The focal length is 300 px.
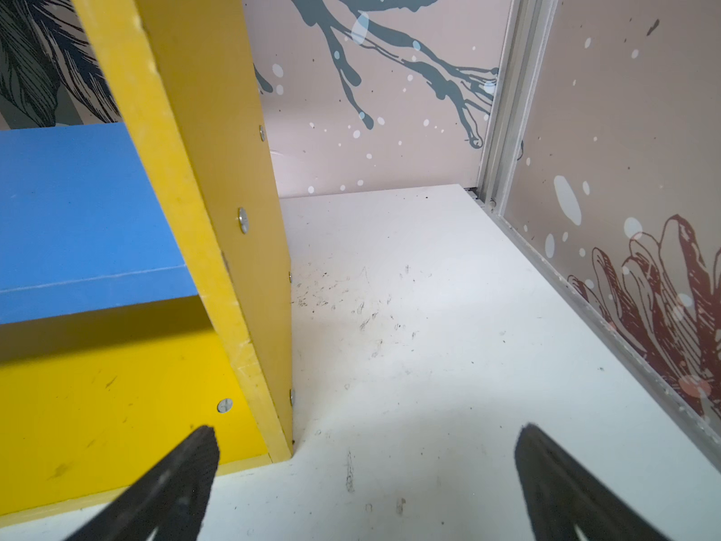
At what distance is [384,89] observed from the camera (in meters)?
0.418

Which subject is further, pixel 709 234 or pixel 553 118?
pixel 553 118

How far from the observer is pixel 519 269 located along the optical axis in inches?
12.79

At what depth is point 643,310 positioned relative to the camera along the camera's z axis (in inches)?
10.98

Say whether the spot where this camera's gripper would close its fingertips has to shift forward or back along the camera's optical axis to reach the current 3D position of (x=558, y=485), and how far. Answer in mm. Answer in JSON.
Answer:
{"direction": "back", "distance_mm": 21}

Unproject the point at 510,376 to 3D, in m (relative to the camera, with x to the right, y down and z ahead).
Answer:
(0.115, 0.075, 0.230)

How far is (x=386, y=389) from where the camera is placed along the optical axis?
225 mm

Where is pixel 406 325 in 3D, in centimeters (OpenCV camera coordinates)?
(4.1, 4.6, 27.0)

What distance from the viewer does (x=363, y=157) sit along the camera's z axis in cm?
46.7

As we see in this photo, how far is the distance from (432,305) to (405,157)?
0.886ft

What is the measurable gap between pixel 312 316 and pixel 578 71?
1.214 feet

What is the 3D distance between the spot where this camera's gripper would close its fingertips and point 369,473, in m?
0.111

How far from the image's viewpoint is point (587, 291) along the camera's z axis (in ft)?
1.126

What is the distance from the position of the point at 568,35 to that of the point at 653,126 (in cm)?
15.2

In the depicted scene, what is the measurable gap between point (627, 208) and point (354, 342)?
284 mm

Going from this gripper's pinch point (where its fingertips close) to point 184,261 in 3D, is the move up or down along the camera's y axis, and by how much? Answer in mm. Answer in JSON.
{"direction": "up", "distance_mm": 52}

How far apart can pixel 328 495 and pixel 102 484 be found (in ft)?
0.416

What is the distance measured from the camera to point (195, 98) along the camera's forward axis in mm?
95

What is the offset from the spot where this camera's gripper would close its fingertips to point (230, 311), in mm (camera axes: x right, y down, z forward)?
(-51, -34, 21)

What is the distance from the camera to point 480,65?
41.2 cm

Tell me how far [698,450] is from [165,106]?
1.046ft

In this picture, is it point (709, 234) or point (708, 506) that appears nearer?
point (708, 506)

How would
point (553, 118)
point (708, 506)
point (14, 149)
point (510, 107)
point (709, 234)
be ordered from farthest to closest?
point (510, 107) > point (553, 118) > point (709, 234) > point (14, 149) > point (708, 506)

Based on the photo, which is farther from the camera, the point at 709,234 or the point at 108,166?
the point at 709,234

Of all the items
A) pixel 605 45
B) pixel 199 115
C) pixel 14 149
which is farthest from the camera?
pixel 605 45

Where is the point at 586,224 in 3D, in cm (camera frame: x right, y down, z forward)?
(25.2, -4.8, 33.0)

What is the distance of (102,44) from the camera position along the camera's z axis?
0.219ft
